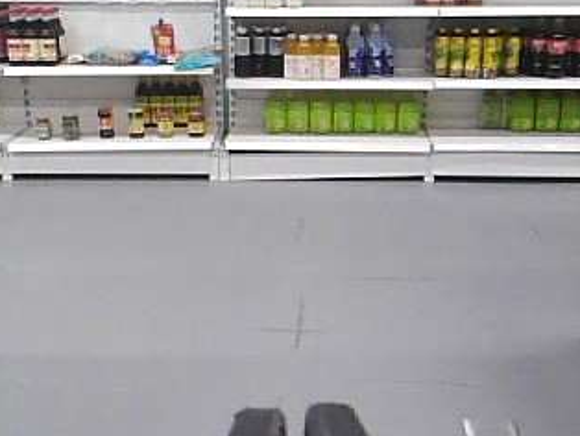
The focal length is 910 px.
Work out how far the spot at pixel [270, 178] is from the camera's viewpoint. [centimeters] Somewhere near 396.3 centimeters.
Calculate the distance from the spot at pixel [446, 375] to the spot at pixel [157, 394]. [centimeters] Straight line: 69.4 centimeters.
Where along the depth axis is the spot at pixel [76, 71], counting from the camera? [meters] Estimated at 3.895 meters.
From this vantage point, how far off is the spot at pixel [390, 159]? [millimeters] 3907 millimeters from the camera.
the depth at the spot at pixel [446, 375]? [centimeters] The camera is 221.3 centimeters from the spot at pixel [446, 375].
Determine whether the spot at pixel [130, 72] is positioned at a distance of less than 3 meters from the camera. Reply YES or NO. NO
